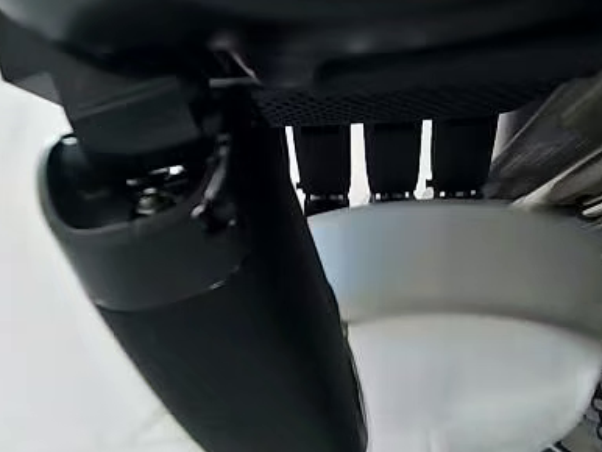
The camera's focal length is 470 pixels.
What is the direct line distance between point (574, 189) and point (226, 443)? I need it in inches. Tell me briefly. Around 4.8 in.
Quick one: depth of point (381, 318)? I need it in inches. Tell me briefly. Looks like 5.1 in.
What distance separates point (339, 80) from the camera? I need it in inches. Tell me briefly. It's about 2.3 in away.
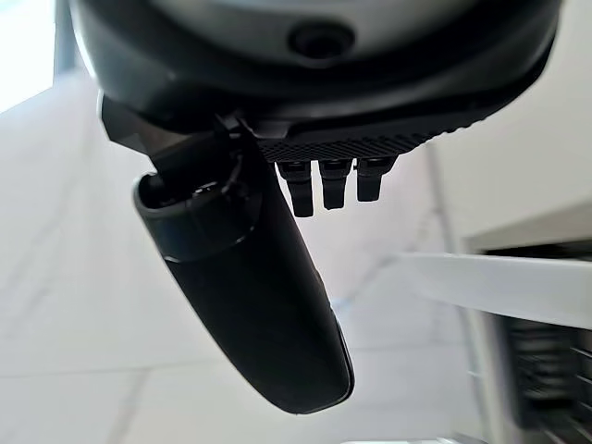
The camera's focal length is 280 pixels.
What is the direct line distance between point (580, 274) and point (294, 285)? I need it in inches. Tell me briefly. Around 6.0 in.
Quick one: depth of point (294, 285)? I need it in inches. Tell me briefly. Looks like 2.6 in.
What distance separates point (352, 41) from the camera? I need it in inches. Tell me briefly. It's about 1.6 in away.
